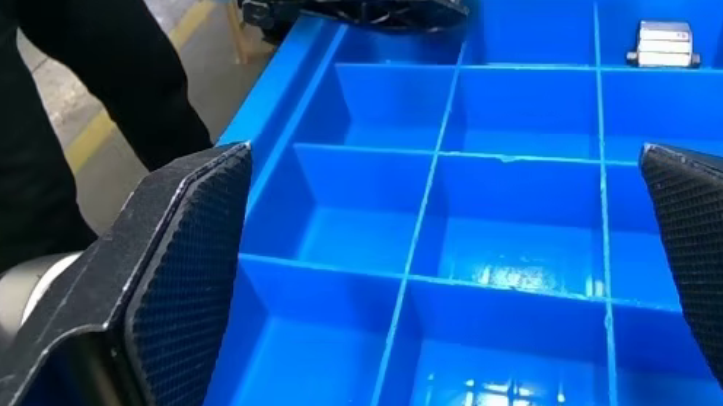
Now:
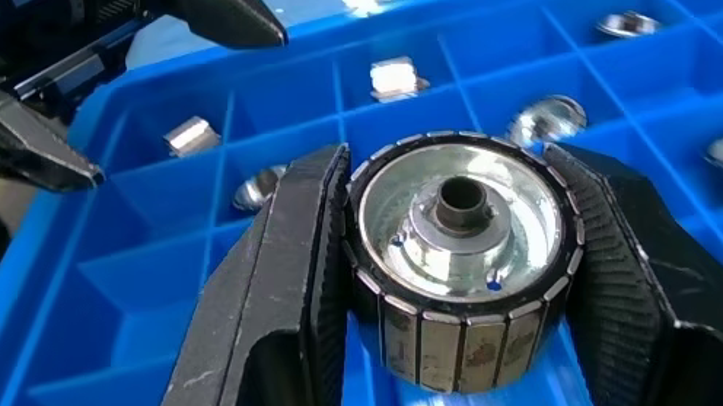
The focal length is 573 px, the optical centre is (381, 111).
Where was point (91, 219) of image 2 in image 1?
[312, 101]
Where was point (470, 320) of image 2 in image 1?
moved
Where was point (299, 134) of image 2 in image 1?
[544, 76]
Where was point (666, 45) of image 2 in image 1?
out of view
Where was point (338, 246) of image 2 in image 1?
on the gripper
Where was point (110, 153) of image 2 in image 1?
[338, 40]
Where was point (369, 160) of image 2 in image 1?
moved
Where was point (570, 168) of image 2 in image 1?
on the gripper
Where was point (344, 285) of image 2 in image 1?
on the gripper
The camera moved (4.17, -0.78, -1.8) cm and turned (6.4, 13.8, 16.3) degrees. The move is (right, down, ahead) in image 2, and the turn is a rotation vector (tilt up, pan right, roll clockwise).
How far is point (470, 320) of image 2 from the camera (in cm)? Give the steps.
In image 1: it moved, so can't triangulate
Depth ~ 7.0 cm
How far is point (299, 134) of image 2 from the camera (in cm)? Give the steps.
In image 1: (544, 76)
Lens distortion: small
Without the rotation = (544, 76) rotated by (-6.4, -13.8, -16.3) degrees = (396, 116)
Parallax in x = 396 - 299 = 97 px
Pixels from centre = 396 - 381 = 15 px
Depth = (focal length * move right - pixels from centre * move ahead) / parallax = (573 * 4.17 - 15 * (-1.8)) / 97 = (2389.41 - (-27)) / 97 = 2416.41 / 97 = 24.9 cm
